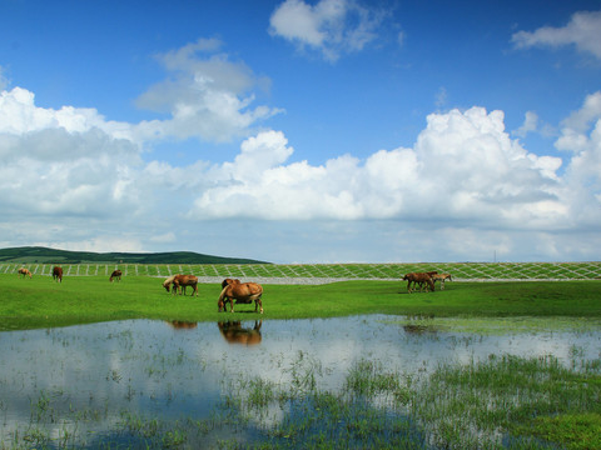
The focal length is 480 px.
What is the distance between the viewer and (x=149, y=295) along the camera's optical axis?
4773cm

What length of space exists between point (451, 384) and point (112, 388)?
39.1 ft

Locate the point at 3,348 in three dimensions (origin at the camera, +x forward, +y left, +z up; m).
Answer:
(22.48, 14.31, -5.95)

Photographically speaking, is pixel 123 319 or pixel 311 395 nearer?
pixel 311 395

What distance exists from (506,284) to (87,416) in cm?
6224

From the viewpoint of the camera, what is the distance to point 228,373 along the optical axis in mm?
18583

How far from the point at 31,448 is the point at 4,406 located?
3.89 meters

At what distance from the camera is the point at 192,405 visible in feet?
47.3

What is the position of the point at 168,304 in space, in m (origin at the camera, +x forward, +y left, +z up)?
(43.00, 12.06, -7.28)

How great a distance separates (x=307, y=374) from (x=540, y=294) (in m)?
44.6

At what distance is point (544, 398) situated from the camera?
1552 cm

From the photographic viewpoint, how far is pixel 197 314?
37.7 metres

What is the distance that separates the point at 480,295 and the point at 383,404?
145 ft

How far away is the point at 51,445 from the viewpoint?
11.2 meters

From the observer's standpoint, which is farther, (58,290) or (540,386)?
(58,290)

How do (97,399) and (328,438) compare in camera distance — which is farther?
(97,399)

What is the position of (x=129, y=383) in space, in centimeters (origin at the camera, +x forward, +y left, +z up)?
(1687, 613, -569)

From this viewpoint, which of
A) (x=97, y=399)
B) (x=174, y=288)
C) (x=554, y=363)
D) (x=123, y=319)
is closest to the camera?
(x=97, y=399)

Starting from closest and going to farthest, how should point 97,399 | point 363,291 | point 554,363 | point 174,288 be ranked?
point 97,399, point 554,363, point 174,288, point 363,291

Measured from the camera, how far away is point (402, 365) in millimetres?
20401

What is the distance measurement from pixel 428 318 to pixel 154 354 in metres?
24.6

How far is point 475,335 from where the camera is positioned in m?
29.4

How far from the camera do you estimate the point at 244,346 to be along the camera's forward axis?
2424 centimetres
